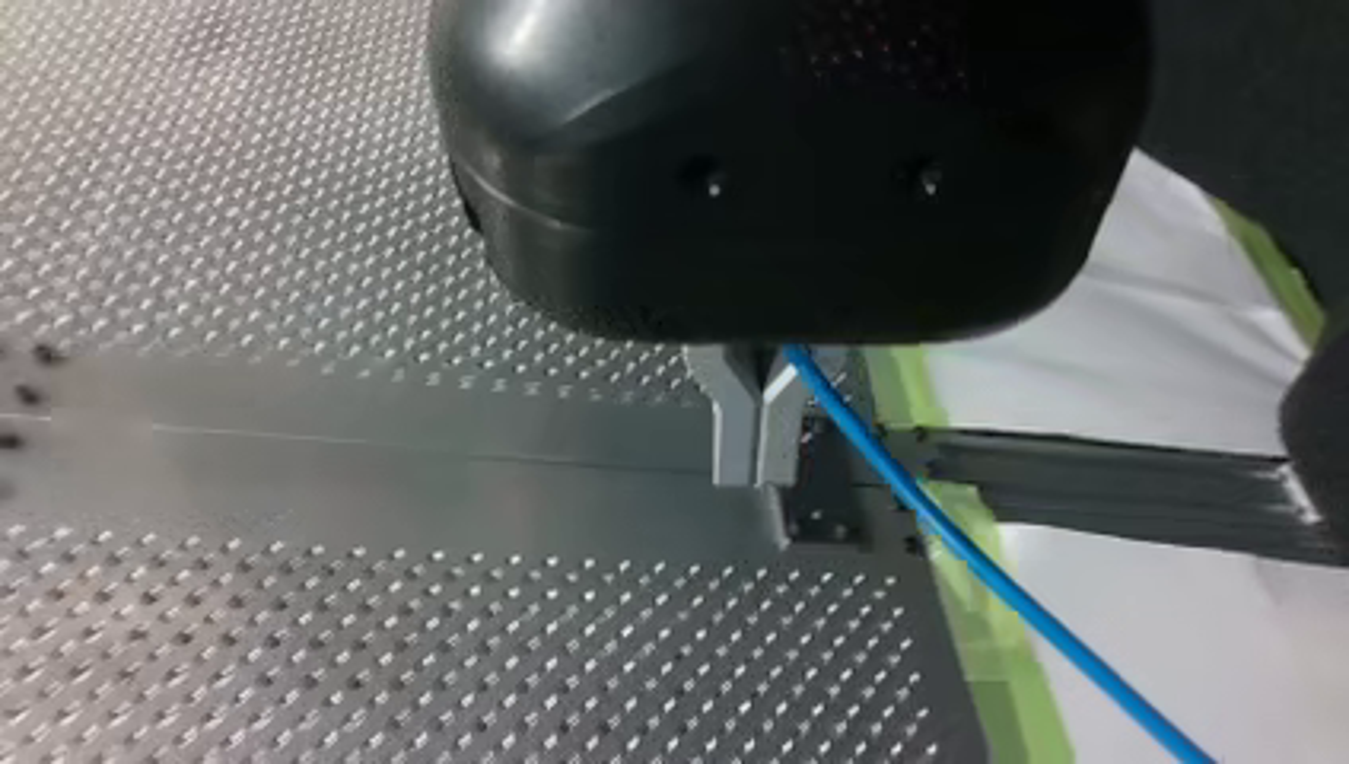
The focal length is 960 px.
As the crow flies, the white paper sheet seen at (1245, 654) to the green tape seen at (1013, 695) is 16.7 centimeters.
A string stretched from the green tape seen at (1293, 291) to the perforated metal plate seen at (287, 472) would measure 84.2 centimeters.
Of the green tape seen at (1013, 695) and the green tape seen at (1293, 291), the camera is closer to the green tape seen at (1013, 695).
